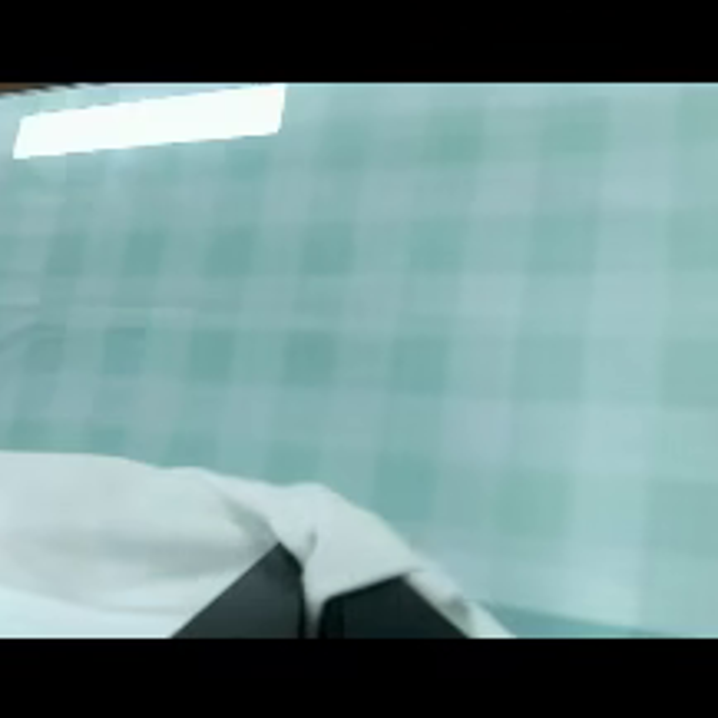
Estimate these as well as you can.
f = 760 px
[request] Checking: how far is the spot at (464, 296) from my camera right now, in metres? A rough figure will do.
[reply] 0.49 m
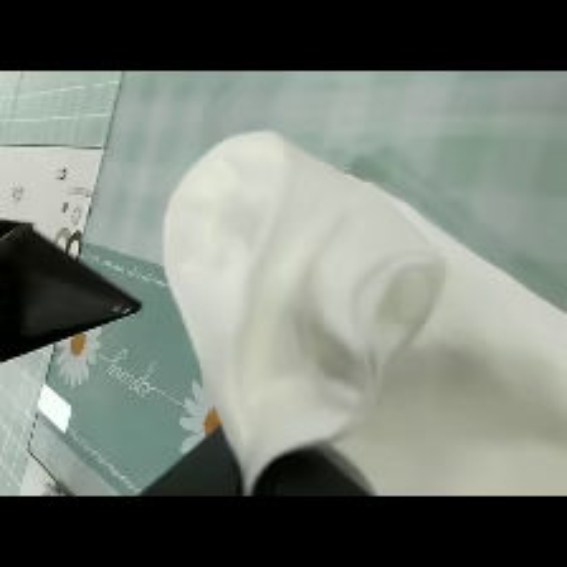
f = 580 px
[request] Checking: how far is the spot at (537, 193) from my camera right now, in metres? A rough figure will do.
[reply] 0.37 m
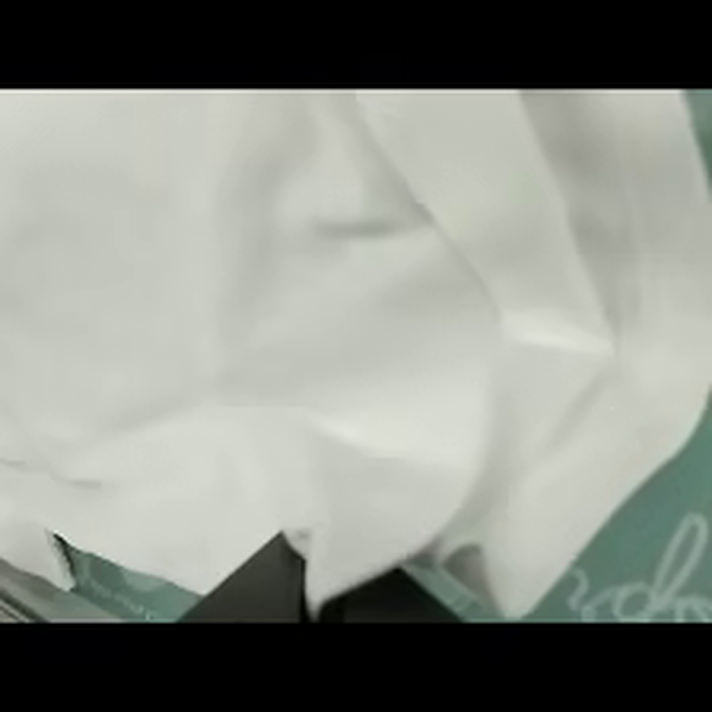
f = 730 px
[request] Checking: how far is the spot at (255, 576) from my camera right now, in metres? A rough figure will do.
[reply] 0.15 m
